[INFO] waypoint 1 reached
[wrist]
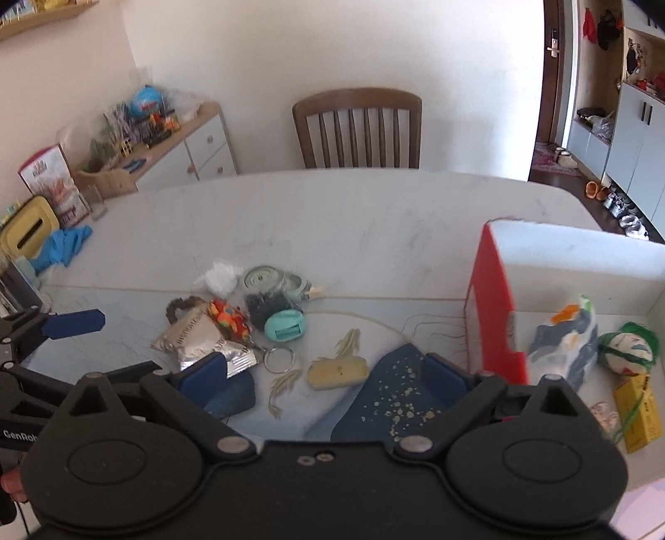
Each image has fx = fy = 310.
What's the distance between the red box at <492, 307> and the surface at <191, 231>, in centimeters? 44.4 cm or so.
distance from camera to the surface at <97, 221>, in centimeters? Around 58.6 cm.
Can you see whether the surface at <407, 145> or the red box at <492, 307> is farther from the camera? The surface at <407, 145> is further away.
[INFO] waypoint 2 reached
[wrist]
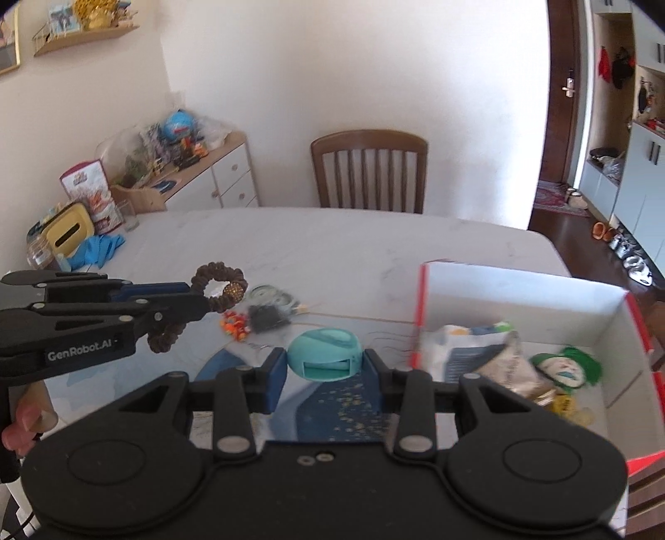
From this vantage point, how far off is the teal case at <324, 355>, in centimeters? The camera is 13.5 cm from the teal case at <324, 355>.
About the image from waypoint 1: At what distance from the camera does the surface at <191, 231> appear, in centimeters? It's roughly 46.5 cm from the lens.
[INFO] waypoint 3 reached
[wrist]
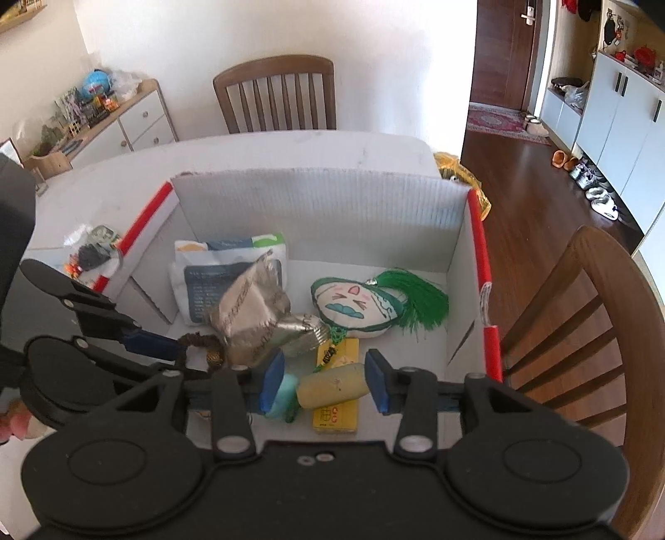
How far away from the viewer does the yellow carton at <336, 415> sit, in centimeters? That's 19.6 cm.
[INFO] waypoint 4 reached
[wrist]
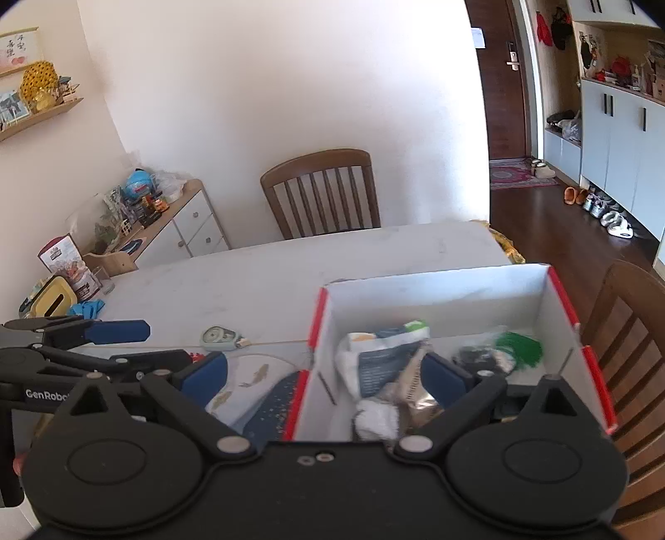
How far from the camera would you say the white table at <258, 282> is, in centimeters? It's roughly 60.5 cm from the lens.
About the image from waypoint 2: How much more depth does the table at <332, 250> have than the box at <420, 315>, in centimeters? About 27.4 cm further away.
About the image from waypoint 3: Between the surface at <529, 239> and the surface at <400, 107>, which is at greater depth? The surface at <529, 239> is further away.
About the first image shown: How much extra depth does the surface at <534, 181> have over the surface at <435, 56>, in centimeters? Close to 99.0 cm.
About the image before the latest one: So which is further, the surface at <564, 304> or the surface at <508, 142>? Farther: the surface at <508, 142>
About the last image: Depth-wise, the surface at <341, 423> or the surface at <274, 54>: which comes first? Looks like the surface at <341, 423>.
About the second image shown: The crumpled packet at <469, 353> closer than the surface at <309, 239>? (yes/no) Yes.
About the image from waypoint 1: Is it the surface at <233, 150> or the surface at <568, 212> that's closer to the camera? Should be the surface at <568, 212>.
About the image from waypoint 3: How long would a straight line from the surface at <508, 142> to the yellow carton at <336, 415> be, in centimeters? Roughly 242.5 cm in a straight line.
